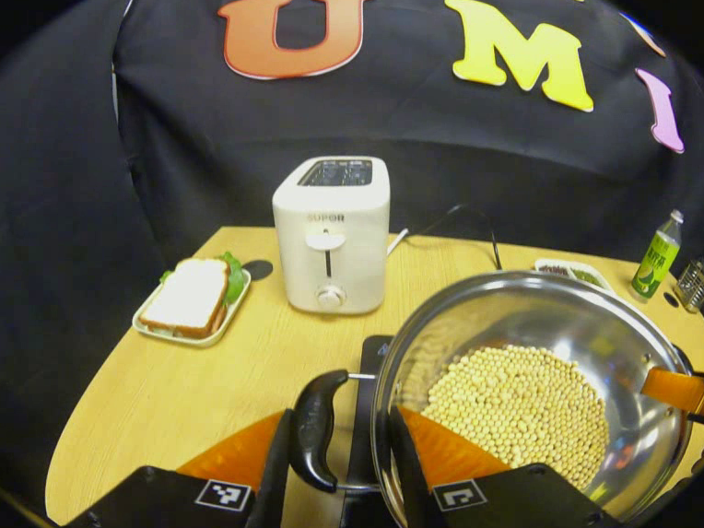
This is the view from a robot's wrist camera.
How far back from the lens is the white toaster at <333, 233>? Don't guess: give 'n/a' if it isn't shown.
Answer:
27.7 centimeters.
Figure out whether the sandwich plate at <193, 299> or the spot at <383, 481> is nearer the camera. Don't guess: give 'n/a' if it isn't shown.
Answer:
The spot at <383, 481>.
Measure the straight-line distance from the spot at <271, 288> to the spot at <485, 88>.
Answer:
56.1 centimeters.
